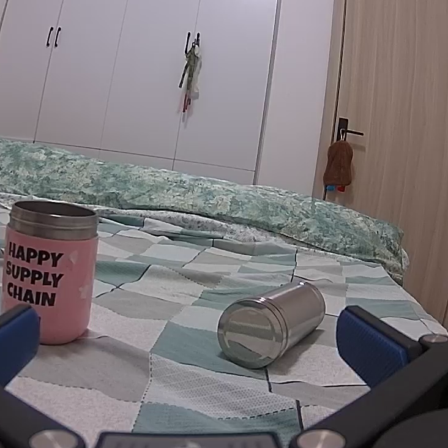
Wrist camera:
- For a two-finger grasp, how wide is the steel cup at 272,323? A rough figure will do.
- About 6 centimetres
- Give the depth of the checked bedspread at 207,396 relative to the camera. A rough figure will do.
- About 29 centimetres
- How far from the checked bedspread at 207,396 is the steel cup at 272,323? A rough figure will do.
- About 10 centimetres
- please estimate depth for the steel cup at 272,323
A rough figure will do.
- About 37 centimetres
